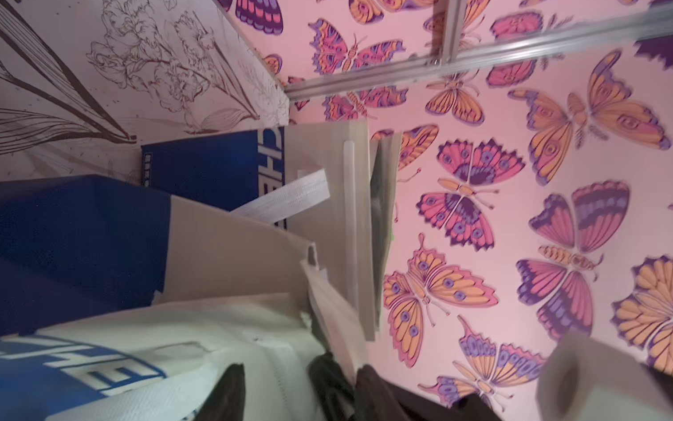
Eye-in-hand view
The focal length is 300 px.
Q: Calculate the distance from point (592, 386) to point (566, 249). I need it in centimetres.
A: That's roughly 63.5cm.
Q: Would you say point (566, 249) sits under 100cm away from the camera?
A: yes
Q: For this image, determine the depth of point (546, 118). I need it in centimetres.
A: About 67.1cm from the camera.
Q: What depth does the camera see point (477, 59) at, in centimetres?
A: Roughly 68.8cm.
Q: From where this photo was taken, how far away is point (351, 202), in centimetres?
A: The depth is 28.8cm.
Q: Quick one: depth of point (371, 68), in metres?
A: Point (371, 68) sits about 0.726m away.
